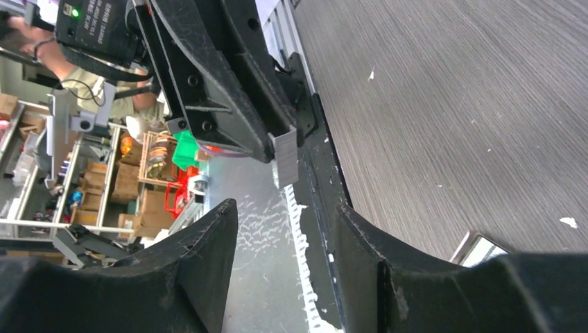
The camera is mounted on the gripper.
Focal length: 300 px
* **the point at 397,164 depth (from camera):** 14.1 inches.
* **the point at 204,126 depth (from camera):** 7.8 inches.
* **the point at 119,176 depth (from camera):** 138.1 inches.
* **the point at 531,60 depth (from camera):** 10.4 inches.
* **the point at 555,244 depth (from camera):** 8.9 inches.
